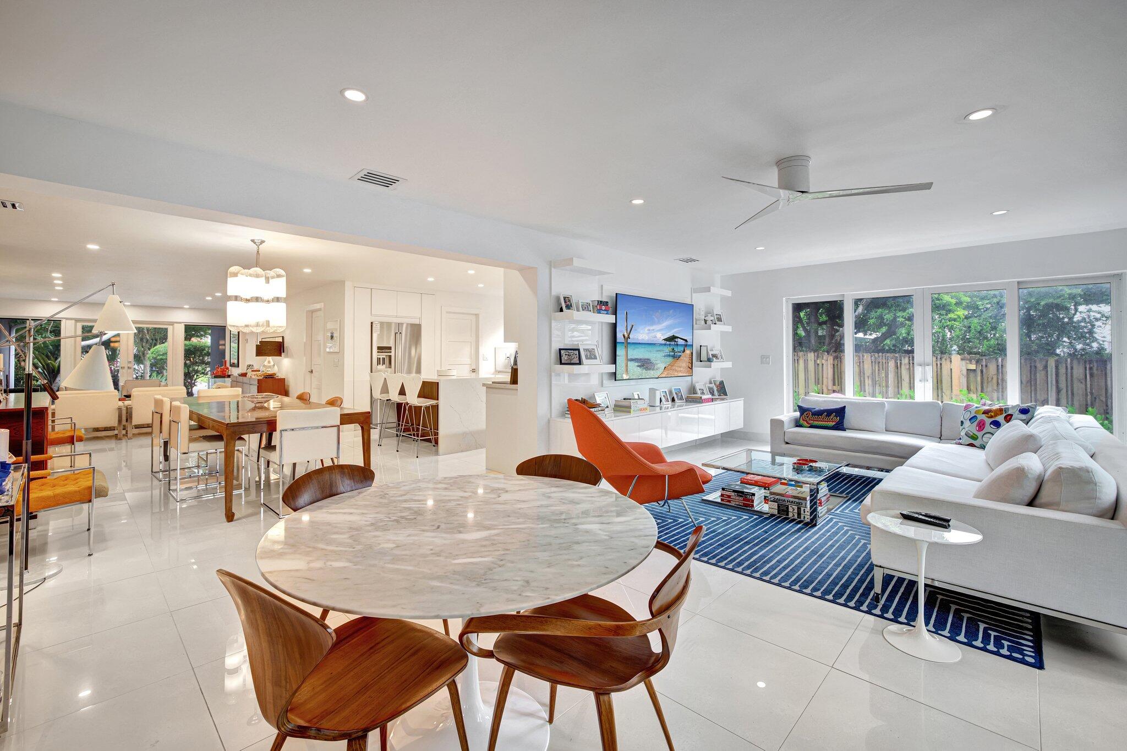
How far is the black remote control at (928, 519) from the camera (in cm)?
231.4
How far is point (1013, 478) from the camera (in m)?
2.441
